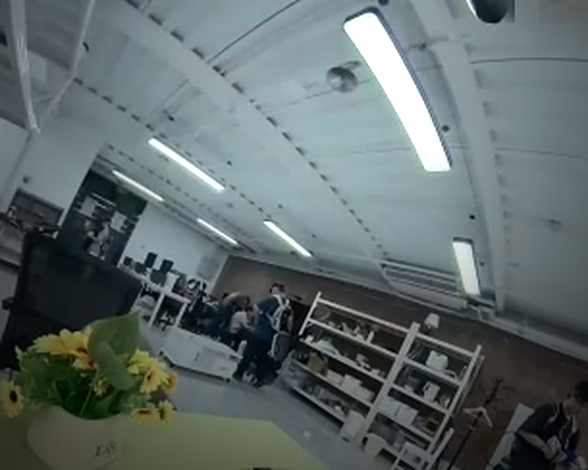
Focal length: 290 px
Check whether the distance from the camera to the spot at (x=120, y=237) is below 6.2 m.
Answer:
Yes
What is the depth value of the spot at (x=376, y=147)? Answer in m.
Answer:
Around 2.82 m
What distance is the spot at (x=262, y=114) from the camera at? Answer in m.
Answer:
Around 3.04 m
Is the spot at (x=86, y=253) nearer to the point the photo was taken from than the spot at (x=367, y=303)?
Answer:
Yes
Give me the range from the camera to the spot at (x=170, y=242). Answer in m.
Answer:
Around 4.69 m
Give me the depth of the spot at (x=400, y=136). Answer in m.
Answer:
Around 2.54 m
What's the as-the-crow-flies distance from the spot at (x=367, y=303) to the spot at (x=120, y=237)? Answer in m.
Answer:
Around 4.32 m
